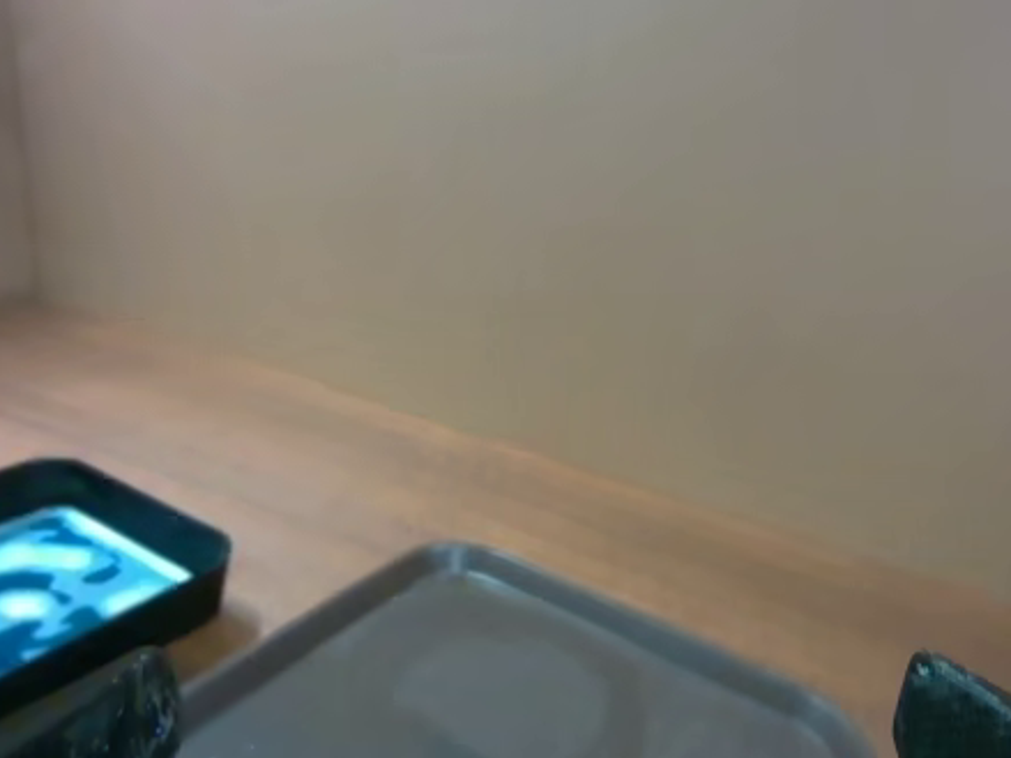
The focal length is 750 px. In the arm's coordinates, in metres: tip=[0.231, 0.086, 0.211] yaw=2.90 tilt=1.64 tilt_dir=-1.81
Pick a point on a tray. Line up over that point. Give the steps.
Tray: at (470, 699)
Where the gripper would land: below the image
Error right in the image ≈ -0.006 m
Error up in the image ≈ 0.242 m
Image right, in the arm's axes = (cos(yaw), sin(yaw)) = (cos(2.90), sin(2.90)) = (-0.971, 0.239)
Image up, in the arm's axes = (-sin(yaw), cos(yaw)) = (-0.239, -0.971)
Move = error right × image right + error up × image up = -0.006 × (-0.971, 0.239) + 0.242 × (-0.239, -0.971) = (-0.052, -0.236) m
Target = tip + move = (0.231, 0.086) + (-0.052, -0.236) = (0.179, -0.150) m
Length of the move = √((-0.052)² + (-0.236)²) = 0.242 m
Already lined up (within 0.02 m)? 0.242 ≥ 0.02, so no
